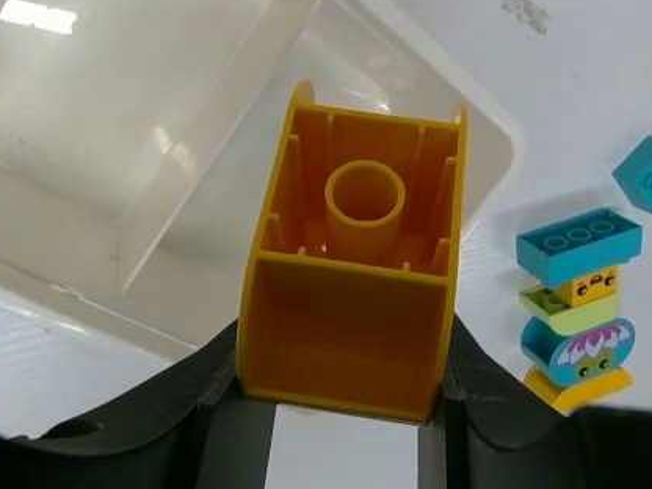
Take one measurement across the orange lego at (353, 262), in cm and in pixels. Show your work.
True span: about 5.6 cm
Endpoints: (331, 407), (376, 115)
Span in the image = sqrt((376 - 331)^2 + (407 - 115)^2) = 295 px
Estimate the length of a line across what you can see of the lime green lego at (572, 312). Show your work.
True span: about 5.3 cm
Endpoints: (527, 307), (614, 317)
Span in the image = sqrt((614 - 527)^2 + (317 - 307)^2) = 88 px
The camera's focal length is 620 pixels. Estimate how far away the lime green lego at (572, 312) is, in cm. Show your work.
Distance from the camera = focal length * true span / span in the image = 620 * 5.3 / 88 = 37.3 cm
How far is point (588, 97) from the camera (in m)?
0.34
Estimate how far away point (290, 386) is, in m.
0.11
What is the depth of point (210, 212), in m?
0.29
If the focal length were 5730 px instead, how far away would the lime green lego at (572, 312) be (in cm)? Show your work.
Distance from the camera = focal length * true span / span in the image = 5730 * 5.3 / 88 = 345.1 cm
